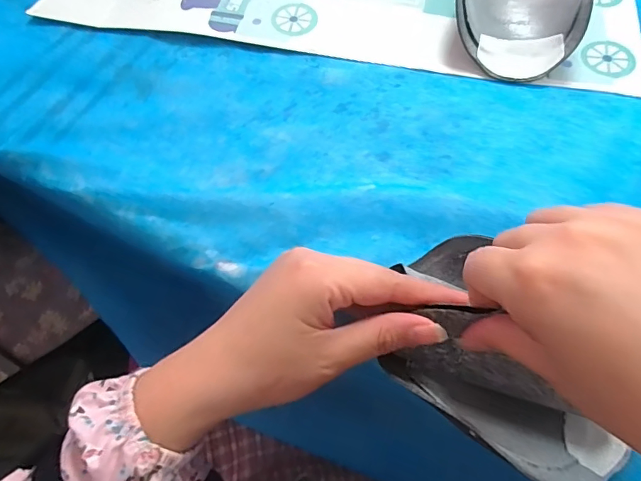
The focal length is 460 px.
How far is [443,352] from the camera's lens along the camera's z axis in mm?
246

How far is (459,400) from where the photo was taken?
0.787 feet

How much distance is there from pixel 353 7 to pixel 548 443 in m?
0.350

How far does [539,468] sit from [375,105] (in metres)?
0.247

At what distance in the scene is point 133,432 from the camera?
0.741ft

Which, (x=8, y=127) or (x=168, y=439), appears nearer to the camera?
(x=168, y=439)

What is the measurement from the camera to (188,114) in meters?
0.351

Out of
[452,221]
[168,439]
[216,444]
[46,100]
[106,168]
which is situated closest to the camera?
[168,439]

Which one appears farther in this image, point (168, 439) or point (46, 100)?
point (46, 100)

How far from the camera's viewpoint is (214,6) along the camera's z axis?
1.278 ft

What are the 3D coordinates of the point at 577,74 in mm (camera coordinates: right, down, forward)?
(202, -131, 342)

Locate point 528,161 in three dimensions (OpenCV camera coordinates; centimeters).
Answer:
(14.7, -5.7, 31.6)

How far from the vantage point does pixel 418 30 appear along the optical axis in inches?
14.71

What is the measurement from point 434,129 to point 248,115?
144 millimetres

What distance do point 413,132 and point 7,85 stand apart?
34.0 cm

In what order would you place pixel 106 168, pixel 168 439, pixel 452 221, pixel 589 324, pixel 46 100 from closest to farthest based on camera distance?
pixel 589 324 < pixel 168 439 < pixel 452 221 < pixel 106 168 < pixel 46 100

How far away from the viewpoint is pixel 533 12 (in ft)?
1.150

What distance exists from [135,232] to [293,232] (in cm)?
11.4

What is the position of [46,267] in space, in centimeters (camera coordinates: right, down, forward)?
(-31.6, 2.7, 54.1)

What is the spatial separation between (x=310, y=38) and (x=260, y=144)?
0.111 m

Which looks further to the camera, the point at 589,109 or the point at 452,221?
the point at 589,109

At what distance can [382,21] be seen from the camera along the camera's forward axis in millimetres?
379

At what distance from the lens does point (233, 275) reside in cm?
29.9
